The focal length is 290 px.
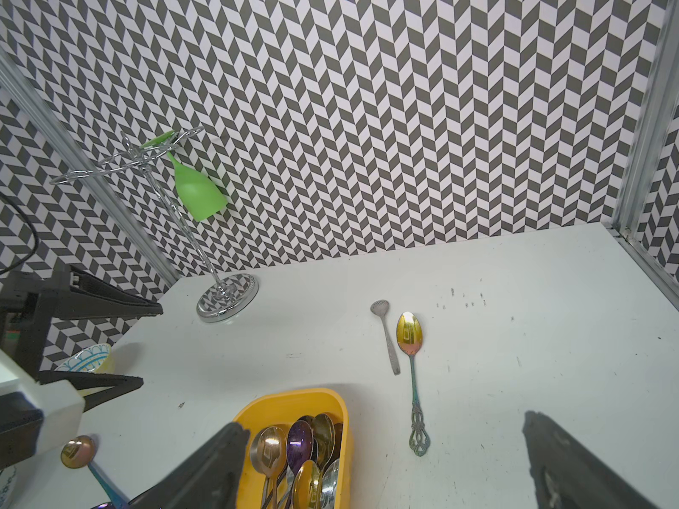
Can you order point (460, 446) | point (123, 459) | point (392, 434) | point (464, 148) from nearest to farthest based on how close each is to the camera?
point (460, 446) → point (392, 434) → point (123, 459) → point (464, 148)

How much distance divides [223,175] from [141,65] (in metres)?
0.222

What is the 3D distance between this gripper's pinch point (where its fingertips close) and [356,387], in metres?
0.354

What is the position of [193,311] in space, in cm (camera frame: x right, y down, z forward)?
(-33.9, 13.1, 71.1)

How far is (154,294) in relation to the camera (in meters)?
0.905

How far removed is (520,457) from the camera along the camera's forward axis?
11.48 inches

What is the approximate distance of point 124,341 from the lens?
69.3 centimetres

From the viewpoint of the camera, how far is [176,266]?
894 mm

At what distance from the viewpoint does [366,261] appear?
0.677 metres

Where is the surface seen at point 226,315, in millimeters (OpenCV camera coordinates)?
(-244, 130, 656)

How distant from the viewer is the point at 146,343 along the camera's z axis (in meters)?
0.663

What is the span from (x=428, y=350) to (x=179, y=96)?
25.98 inches

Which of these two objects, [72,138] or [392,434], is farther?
[72,138]

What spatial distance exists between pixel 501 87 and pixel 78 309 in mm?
632

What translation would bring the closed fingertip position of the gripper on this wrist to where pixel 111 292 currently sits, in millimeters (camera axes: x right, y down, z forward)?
(-224, -20, 202)

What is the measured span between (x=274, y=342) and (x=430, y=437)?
0.317 meters

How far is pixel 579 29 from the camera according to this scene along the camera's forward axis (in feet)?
1.361

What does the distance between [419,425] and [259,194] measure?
569 mm

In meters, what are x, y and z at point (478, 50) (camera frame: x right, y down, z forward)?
(0.233, -0.314, 0.461)

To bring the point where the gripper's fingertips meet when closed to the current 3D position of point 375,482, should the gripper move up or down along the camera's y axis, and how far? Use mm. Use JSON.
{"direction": "down", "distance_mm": 194}

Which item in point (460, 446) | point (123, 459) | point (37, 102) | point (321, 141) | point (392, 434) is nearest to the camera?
point (460, 446)

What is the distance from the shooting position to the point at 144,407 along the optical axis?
1.680ft

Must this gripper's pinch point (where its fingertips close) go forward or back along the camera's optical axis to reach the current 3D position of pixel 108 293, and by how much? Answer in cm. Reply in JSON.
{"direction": "forward", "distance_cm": 19.9}

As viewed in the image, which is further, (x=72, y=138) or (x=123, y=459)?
(x=72, y=138)

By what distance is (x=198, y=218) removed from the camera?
699 mm

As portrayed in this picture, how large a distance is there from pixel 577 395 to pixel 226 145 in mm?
742

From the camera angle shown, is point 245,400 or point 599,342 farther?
point 245,400
